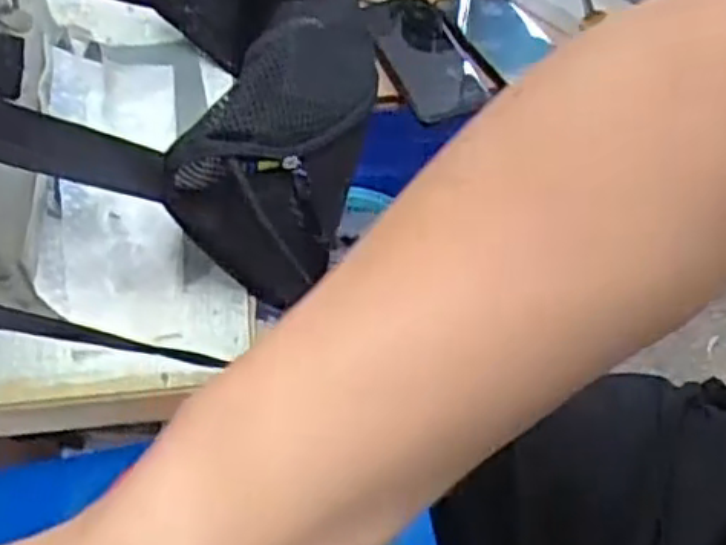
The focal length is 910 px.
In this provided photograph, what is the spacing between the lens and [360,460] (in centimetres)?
21.6

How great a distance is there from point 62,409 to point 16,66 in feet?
0.563

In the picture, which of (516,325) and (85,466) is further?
(85,466)

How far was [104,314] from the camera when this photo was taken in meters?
0.459

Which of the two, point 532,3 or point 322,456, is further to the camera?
point 532,3

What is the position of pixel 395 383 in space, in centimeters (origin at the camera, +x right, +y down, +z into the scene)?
(0.8, 2.6, 21.5)

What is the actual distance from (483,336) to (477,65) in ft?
2.154

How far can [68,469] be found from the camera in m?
0.490

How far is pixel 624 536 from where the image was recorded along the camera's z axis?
1.644 ft

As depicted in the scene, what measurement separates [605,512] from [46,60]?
38.9cm

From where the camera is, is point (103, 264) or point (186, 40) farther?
point (186, 40)

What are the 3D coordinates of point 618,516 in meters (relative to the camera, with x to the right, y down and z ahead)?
(0.140, 0.134, 0.503)

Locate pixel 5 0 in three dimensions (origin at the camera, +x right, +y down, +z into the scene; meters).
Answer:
(-0.155, -0.118, 0.394)

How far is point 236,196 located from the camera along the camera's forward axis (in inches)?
16.51

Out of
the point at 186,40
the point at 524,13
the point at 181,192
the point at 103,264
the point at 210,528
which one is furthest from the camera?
the point at 524,13

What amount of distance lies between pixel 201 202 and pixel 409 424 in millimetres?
227

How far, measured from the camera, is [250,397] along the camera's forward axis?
0.706 ft

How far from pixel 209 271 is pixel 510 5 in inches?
22.61

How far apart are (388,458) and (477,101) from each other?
2.180 ft

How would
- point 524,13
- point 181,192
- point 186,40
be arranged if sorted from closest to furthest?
point 181,192, point 186,40, point 524,13

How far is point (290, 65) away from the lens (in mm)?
468

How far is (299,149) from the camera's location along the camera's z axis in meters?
0.442

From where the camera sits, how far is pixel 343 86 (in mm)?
475
